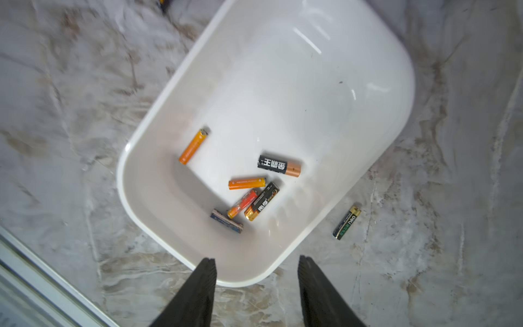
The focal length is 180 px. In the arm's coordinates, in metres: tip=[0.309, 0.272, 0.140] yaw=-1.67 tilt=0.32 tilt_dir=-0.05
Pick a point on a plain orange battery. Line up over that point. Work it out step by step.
Plain orange battery: at (237, 184)
Spot straight below the gripper: (260, 193)
Offset right in the image ≈ -0.028 m
Offset up in the image ≈ 0.009 m
Image right, in the arm's axes = (cos(yaw), sin(yaw)) = (cos(-1.67), sin(-1.67)) = (-0.099, -0.995)
Image up, in the arm's axes = (-sin(yaw), cos(yaw)) = (0.995, -0.099)
Move = offset right × image right + offset up × image up = -0.028 × (-0.099, -0.995) + 0.009 × (0.995, -0.099) = (0.012, 0.027) m
Goal = tip + move = (0.309, 0.272) + (0.012, 0.027) = (0.321, 0.299) m
Distance to move = √(0.012² + 0.027²) = 0.030 m
Lined up before the move (within 0.02 m)? 0.030 ≥ 0.02, so no
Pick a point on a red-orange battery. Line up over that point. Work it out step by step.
Red-orange battery: at (249, 196)
Spot straight below the gripper: (260, 193)
Offset right in the image ≈ -0.013 m
Offset up in the image ≈ -0.004 m
Image right, in the arm's axes = (cos(yaw), sin(yaw)) = (cos(-1.67), sin(-1.67)) = (-0.099, -0.995)
Image up, in the arm's axes = (-sin(yaw), cos(yaw)) = (0.995, -0.099)
Move = offset right × image right + offset up × image up = -0.013 × (-0.099, -0.995) + (-0.004) × (0.995, -0.099) = (-0.003, 0.013) m
Goal = tip + move = (0.309, 0.272) + (-0.003, 0.013) = (0.306, 0.285) m
Distance to move = √((-0.003)² + 0.013²) = 0.013 m
Lined up before the move (within 0.02 m)? 0.013 < 0.02, so yes
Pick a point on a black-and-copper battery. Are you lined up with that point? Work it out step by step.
Black-and-copper battery: at (271, 190)
Spot straight below the gripper: (260, 193)
Offset right in the image ≈ 0.013 m
Offset up in the image ≈ 0.004 m
Image right, in the arm's axes = (cos(yaw), sin(yaw)) = (cos(-1.67), sin(-1.67)) = (-0.099, -0.995)
Image up, in the arm's axes = (-sin(yaw), cos(yaw)) = (0.995, -0.099)
Move = offset right × image right + offset up × image up = 0.013 × (-0.099, -0.995) + 0.004 × (0.995, -0.099) = (0.003, -0.013) m
Goal = tip + move = (0.309, 0.272) + (0.003, -0.013) = (0.312, 0.259) m
Distance to move = √(0.003² + (-0.013)²) = 0.013 m
Lined up (within 0.02 m)? 0.013 < 0.02, so yes
